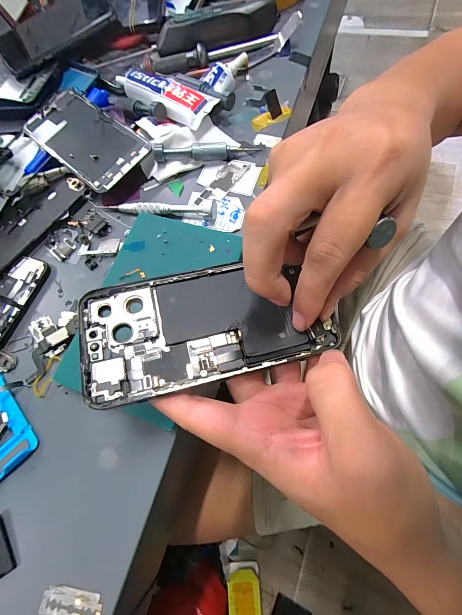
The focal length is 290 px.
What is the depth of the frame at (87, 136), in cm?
30.8
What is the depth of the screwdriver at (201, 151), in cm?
29.4
